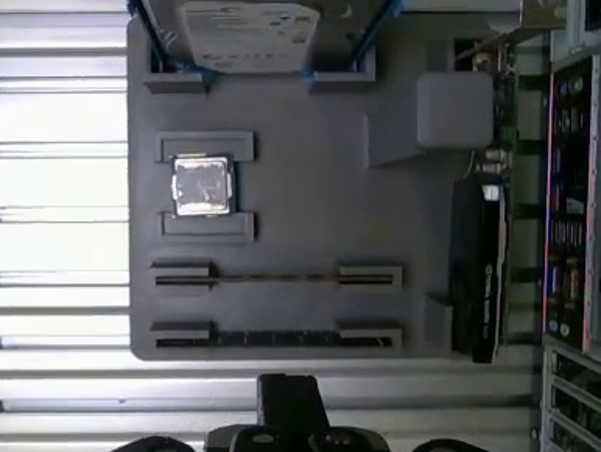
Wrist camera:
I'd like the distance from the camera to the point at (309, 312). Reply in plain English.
Seen from the camera, the point at (309, 312) lies at a depth of 372 mm.
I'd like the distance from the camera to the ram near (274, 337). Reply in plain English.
Seen from the camera, the ram near (274, 337) lies at a depth of 370 mm.
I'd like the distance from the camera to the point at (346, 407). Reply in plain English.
Seen from the camera, the point at (346, 407) lies at a depth of 385 mm.
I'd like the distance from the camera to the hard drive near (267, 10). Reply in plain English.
Seen from the camera, the hard drive near (267, 10) lies at a depth of 253 mm.
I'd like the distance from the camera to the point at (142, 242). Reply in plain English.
Seen from the camera, the point at (142, 242) lies at a depth of 360 mm.
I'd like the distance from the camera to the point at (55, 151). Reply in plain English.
Seen from the camera, the point at (55, 151) lies at a depth of 361 mm.
